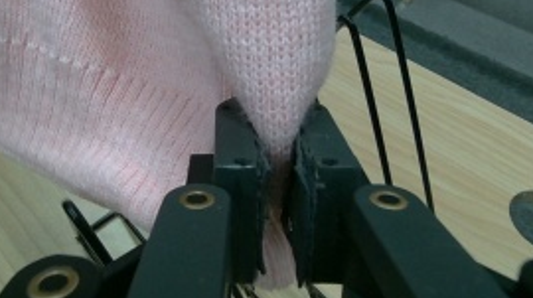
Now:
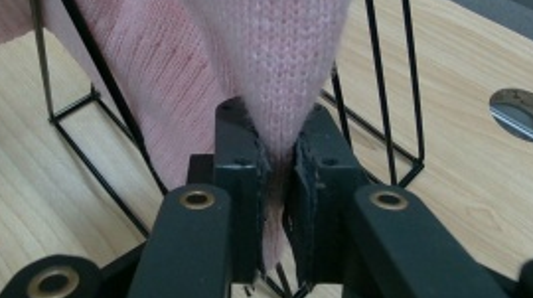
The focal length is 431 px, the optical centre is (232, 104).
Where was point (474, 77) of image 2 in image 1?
[493, 179]
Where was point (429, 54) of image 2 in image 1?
[446, 153]
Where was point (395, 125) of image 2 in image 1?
hidden
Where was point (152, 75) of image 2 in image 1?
hidden
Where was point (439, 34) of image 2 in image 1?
[455, 129]
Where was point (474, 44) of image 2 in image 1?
[492, 139]
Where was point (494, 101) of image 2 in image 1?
[514, 203]
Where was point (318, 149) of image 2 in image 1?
on the gripper
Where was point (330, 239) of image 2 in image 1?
on the gripper
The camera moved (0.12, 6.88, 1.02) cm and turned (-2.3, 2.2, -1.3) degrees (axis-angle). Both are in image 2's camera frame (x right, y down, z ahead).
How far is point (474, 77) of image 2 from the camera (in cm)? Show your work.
In image 1: (493, 179)
Lens distortion: small
With the camera's turn undone = (493, 179) rotated by (2.3, -2.2, 1.3) degrees = (468, 165)
Shift in y = 165 - 77 = 88 px
Pixels from centre = 165 - 104 = 61 px
Depth = (focal length * move down - pixels from centre * move ahead) / shift = (431 * 6.88 - 61 * 1.02) / 88 = (2965.28 - 62.22) / 88 = 2903.06 / 88 = 33.0 cm
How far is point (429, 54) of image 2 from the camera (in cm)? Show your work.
In image 1: (446, 153)
Lens distortion: small
With the camera's turn undone = (446, 153) rotated by (2.3, -2.2, 1.3) degrees = (424, 139)
Shift in y = 139 - 54 = 85 px
Pixels from centre = 139 - 104 = 35 px
Depth = (focal length * move down - pixels from centre * move ahead) / shift = (431 * 6.88 - 35 * 1.02) / 85 = (2965.28 - 35.7) / 85 = 2929.58 / 85 = 34.5 cm
